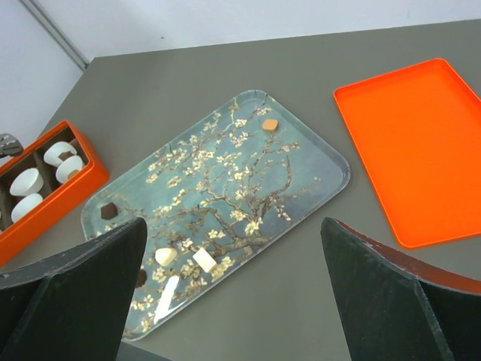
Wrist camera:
The side-to-side move that centers the gripper on the white square is 5.6 centimeters to the left.
The depth of the white square is 45.3 centimeters.
